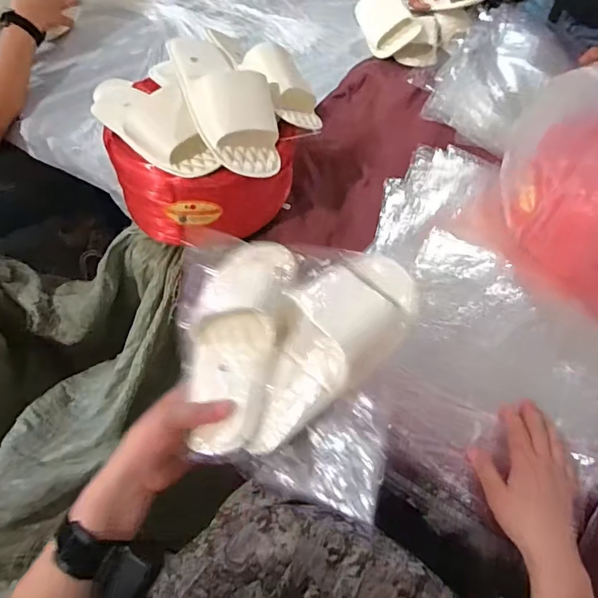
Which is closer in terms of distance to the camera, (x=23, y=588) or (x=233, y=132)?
(x=23, y=588)

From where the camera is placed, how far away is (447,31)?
3.465ft

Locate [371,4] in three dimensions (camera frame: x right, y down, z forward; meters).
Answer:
(0.171, -0.696, 1.093)

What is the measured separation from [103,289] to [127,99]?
1.011 ft

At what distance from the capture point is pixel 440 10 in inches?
40.76

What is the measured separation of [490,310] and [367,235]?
0.704ft

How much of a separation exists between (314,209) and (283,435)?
1.390 feet

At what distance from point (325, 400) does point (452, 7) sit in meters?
1.008

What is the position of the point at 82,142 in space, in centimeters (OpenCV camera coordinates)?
(-39.3, -28.4, 84.2)

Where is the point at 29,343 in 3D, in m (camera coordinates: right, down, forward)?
(-0.520, 0.085, 0.894)

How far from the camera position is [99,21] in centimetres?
100.4

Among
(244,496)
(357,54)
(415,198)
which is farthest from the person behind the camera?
(357,54)

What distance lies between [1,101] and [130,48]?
0.942 ft

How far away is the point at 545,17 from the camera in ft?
4.104

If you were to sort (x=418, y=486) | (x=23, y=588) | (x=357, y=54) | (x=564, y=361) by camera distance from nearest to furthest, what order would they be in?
(x=23, y=588)
(x=418, y=486)
(x=564, y=361)
(x=357, y=54)

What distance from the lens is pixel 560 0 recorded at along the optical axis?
50.59 inches

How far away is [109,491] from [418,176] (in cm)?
62.6

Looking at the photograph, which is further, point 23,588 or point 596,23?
point 596,23

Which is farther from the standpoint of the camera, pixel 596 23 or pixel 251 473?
pixel 596 23

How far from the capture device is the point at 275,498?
605 mm

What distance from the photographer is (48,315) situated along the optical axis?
820 mm

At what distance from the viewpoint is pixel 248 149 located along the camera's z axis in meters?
0.596

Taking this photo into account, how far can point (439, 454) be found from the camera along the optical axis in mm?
524
